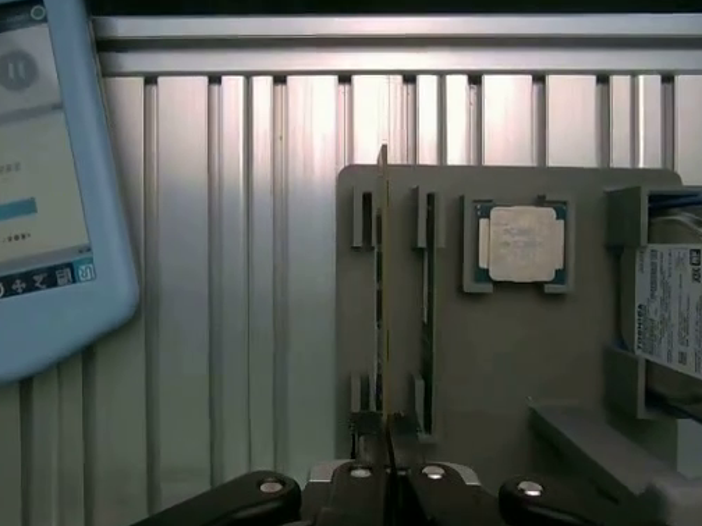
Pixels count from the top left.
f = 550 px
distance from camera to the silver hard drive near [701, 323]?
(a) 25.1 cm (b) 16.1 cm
(a) 25.1 cm

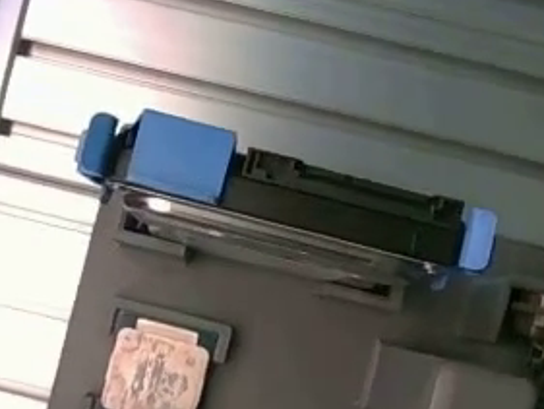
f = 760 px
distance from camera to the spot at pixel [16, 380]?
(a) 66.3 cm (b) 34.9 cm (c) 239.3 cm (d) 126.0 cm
(b) 34.9 cm

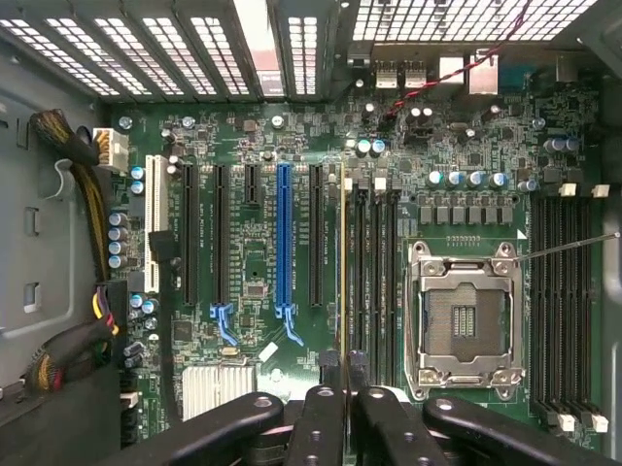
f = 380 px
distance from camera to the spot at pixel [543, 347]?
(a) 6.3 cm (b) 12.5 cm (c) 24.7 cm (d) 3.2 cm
(c) 24.7 cm

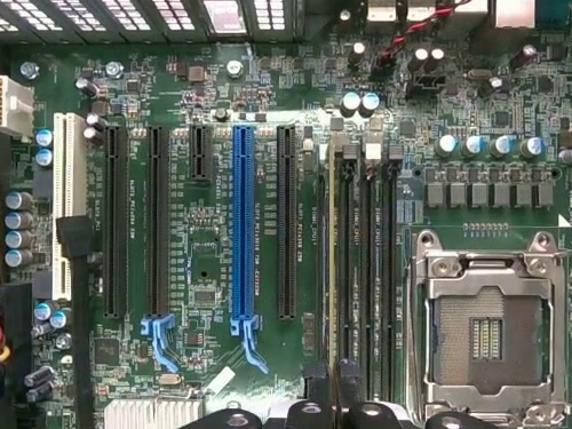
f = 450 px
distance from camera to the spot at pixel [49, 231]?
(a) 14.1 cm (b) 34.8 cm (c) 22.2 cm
(c) 22.2 cm

